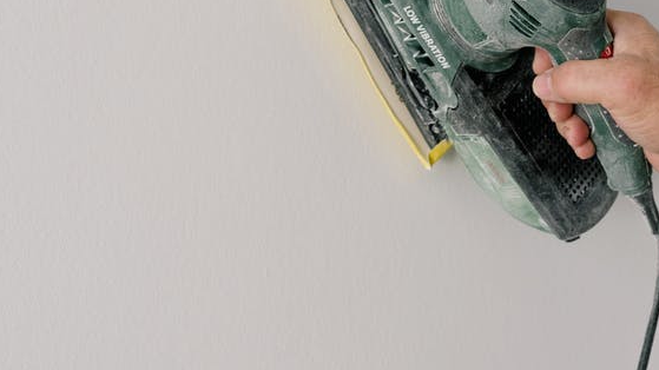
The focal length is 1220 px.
Q: So how far away from us is the sander handle in this picture?
1: 0.80 meters
2: 0.54 meters
A: 1
